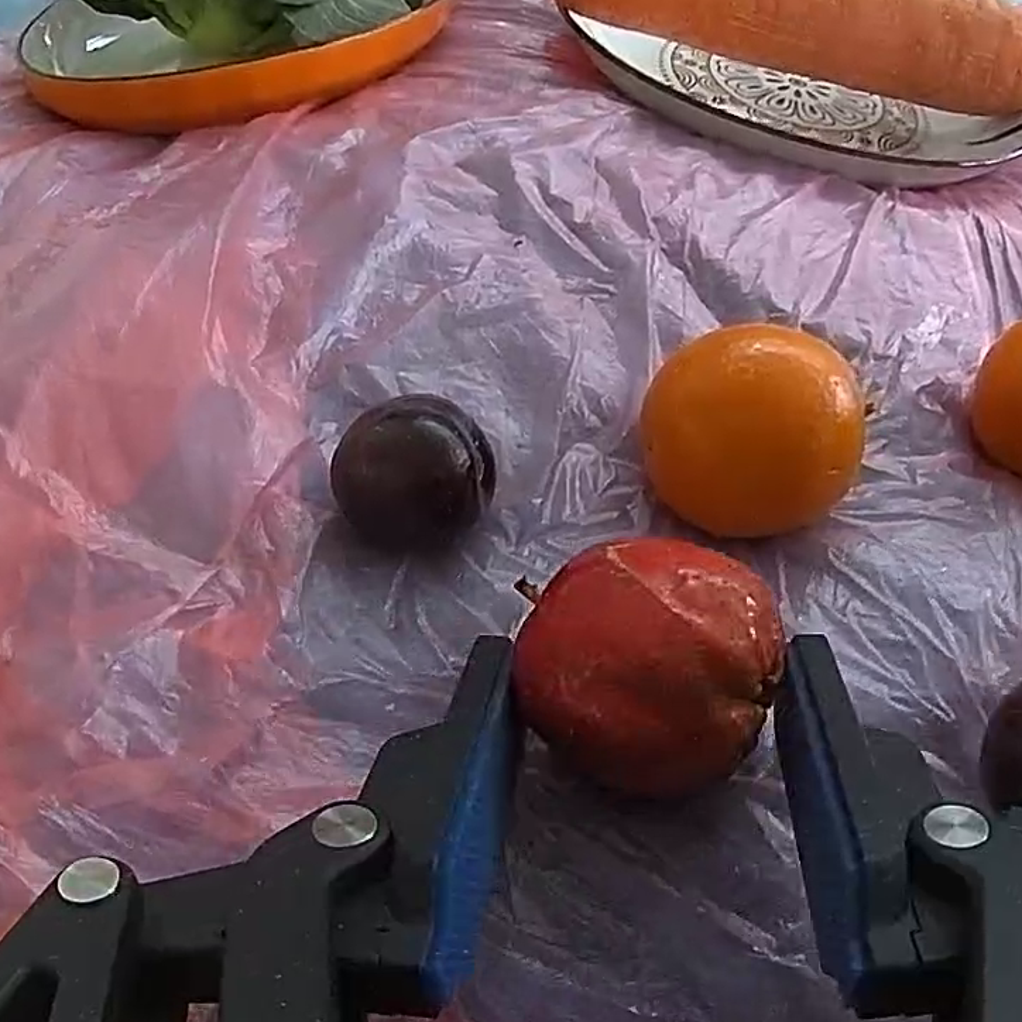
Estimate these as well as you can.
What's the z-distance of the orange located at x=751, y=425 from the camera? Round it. Roughly 6 inches from the viewpoint.
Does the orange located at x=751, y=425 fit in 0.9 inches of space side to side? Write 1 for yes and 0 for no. 0
